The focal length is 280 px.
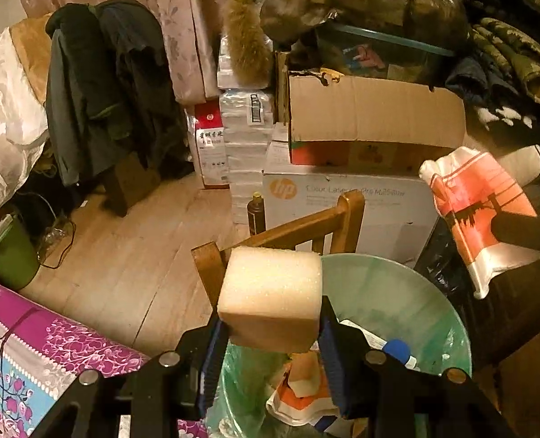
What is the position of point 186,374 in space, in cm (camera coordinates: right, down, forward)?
(-2.5, 4.5, 7.0)

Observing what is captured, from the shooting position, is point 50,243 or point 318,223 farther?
point 50,243

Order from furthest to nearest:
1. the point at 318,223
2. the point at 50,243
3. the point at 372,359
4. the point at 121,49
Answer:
the point at 50,243, the point at 121,49, the point at 318,223, the point at 372,359

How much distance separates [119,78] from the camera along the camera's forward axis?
2.693 ft

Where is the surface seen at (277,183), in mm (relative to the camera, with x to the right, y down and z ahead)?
(19, -86, 669)

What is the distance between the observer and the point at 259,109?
831mm

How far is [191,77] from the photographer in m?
0.97

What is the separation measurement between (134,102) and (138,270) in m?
0.67

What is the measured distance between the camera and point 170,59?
0.91m

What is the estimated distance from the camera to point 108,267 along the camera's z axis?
100.8 centimetres

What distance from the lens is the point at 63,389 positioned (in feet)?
0.63

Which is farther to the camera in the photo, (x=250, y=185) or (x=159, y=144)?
(x=159, y=144)

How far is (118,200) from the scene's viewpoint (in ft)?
4.08

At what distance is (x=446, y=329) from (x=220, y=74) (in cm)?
87.3

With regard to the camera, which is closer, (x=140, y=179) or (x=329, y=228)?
(x=329, y=228)

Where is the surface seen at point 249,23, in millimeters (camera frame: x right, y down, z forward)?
(-61, -582, 665)

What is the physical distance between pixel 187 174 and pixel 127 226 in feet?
1.49

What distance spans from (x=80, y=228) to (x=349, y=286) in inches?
55.03

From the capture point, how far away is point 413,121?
1.572 feet

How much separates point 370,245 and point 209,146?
82.3cm

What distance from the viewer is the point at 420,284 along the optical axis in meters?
0.28

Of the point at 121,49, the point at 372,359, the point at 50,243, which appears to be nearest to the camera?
the point at 372,359

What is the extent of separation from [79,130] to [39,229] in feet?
2.05
